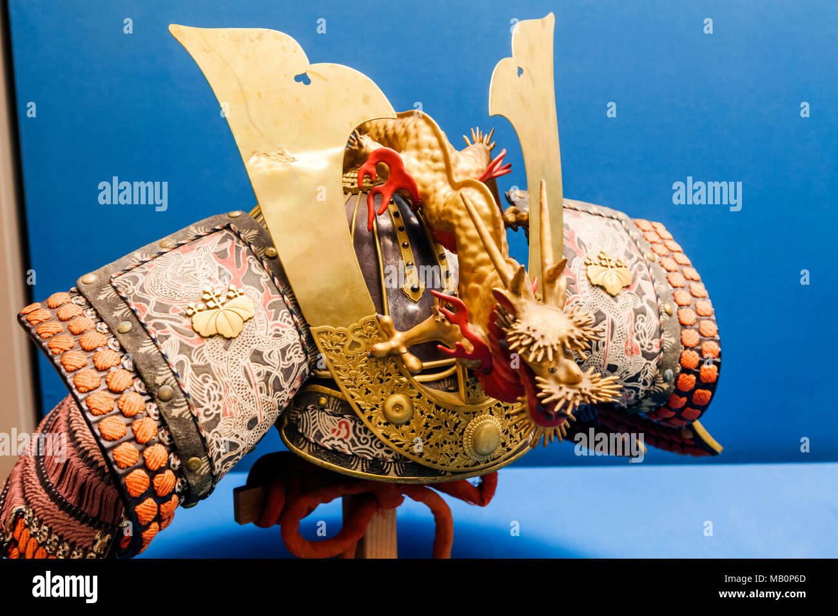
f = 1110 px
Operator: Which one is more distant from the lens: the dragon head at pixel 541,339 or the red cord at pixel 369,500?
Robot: red cord
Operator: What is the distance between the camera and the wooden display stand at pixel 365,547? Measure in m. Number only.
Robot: 0.999
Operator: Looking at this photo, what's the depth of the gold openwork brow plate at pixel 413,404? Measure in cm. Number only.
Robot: 87.5
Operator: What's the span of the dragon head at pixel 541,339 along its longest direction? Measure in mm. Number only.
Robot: 184
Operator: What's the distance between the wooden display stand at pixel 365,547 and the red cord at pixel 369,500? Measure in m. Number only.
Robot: 0.055
